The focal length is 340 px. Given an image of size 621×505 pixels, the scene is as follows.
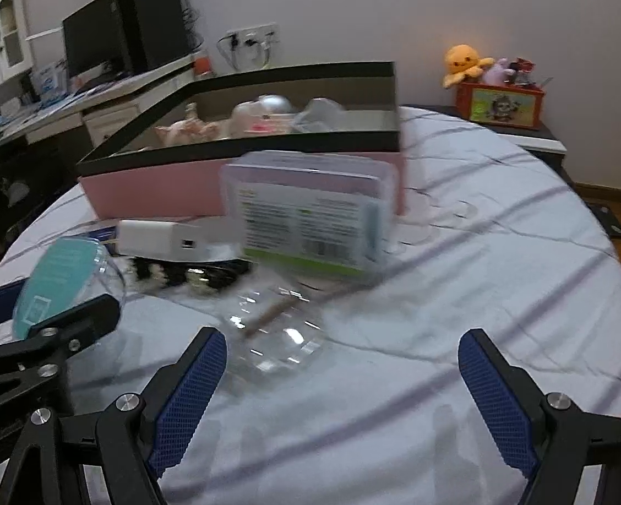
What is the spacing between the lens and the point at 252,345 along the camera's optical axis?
0.15 metres

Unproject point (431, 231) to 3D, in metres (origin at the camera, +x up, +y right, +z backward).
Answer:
(0.012, 0.071, -0.190)

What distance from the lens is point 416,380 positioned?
0.12 m

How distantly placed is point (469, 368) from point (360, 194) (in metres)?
0.09

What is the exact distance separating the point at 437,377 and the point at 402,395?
0.02 m

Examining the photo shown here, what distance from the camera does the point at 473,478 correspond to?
0.291 feet

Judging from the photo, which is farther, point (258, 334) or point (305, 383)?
point (258, 334)

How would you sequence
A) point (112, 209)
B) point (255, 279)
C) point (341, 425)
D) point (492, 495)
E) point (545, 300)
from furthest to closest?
1. point (112, 209)
2. point (255, 279)
3. point (545, 300)
4. point (341, 425)
5. point (492, 495)

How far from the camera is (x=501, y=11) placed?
2.892 feet

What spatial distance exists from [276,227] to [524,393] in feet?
0.43

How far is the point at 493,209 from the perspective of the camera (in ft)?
0.65

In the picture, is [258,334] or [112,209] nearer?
[258,334]

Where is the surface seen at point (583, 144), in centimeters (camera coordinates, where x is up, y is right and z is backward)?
(48.6, 122.1, -110.7)

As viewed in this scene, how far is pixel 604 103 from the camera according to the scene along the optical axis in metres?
0.94

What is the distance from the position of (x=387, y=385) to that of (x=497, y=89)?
1.18 meters

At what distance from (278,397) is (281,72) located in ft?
1.20

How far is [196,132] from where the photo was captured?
0.957ft

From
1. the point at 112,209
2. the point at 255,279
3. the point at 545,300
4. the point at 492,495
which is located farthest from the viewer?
the point at 112,209

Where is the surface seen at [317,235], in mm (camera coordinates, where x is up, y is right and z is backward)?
(8, 3, -161)

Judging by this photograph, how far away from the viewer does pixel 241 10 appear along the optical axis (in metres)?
1.12

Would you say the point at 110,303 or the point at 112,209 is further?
the point at 112,209

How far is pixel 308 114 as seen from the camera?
0.756 ft

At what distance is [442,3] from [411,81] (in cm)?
35.7
